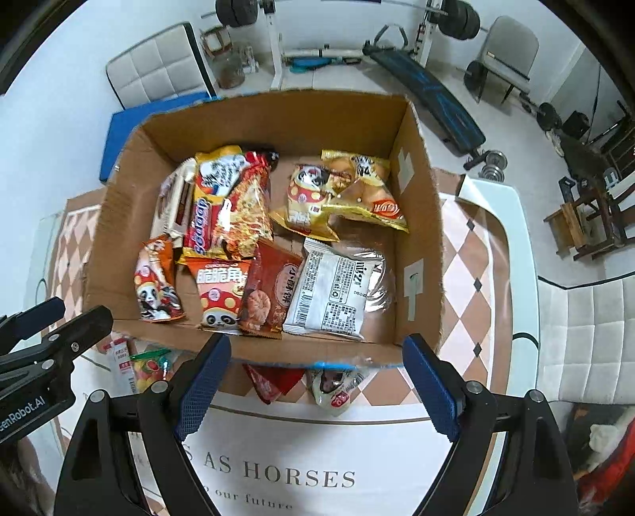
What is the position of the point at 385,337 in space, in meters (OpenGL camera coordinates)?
(0.073, -0.074, -0.247)

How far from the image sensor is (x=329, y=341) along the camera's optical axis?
24.1 centimetres

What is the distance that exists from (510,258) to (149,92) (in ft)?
3.844

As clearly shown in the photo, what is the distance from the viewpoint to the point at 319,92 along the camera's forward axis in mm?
197

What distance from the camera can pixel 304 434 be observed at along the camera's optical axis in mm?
234

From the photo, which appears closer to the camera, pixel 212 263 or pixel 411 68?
pixel 212 263

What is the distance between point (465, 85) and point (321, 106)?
2.098 m

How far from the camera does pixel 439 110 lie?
1021 millimetres

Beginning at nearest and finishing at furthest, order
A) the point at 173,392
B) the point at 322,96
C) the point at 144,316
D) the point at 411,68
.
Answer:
the point at 173,392 < the point at 322,96 < the point at 144,316 < the point at 411,68

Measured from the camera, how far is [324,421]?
0.780 ft

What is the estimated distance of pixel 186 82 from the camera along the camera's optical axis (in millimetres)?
594

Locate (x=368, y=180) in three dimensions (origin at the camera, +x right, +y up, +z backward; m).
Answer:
(0.050, 0.085, -0.223)

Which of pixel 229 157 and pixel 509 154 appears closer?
pixel 229 157

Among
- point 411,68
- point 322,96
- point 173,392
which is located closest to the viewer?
point 173,392

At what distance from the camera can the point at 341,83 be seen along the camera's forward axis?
1287mm

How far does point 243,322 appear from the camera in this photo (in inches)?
8.39

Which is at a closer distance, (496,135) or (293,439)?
(293,439)

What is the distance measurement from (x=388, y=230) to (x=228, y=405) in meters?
0.279

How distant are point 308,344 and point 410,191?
0.177 metres

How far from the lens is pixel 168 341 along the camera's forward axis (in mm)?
176

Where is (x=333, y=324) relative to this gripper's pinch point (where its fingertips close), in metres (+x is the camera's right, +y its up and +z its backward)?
(0.014, -0.017, -0.102)

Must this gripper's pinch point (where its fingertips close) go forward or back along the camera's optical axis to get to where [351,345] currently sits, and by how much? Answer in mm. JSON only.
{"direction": "forward", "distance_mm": 98}

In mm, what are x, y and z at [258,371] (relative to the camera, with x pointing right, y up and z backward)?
(-62, -109, -238)

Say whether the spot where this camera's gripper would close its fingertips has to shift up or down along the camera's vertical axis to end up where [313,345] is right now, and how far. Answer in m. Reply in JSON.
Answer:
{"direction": "down", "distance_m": 0.034}

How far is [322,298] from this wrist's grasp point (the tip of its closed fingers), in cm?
10.8

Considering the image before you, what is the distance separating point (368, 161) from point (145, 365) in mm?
367

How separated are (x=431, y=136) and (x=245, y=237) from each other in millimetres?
1351
